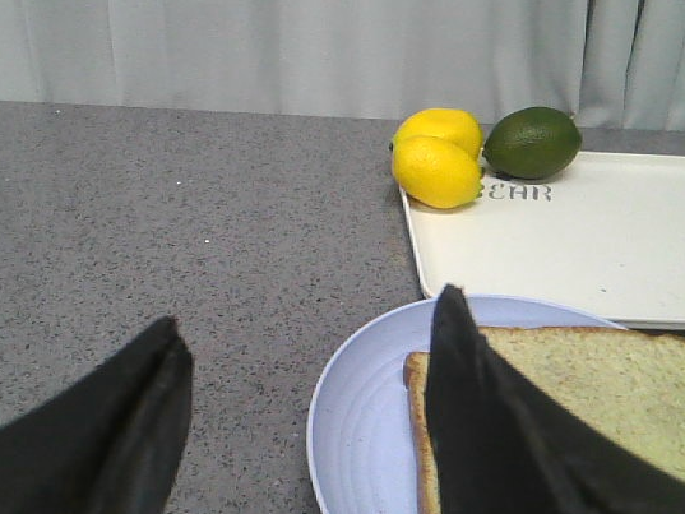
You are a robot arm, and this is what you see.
<question>What's the camera depth reading for point <519, 466>?</question>
<answer>8.5 cm</answer>
<question>What's the camera depth reading for point <586, 148>?</question>
<answer>69.2 cm</answer>
<question>What's the camera depth reading for point <357, 244>?</question>
<answer>49.6 cm</answer>
<question>What's the camera depth reading for point <672, 211>?</question>
<answer>57.1 cm</answer>
<question>What's the camera depth reading for point <193, 466>?</question>
<answer>31.7 cm</answer>
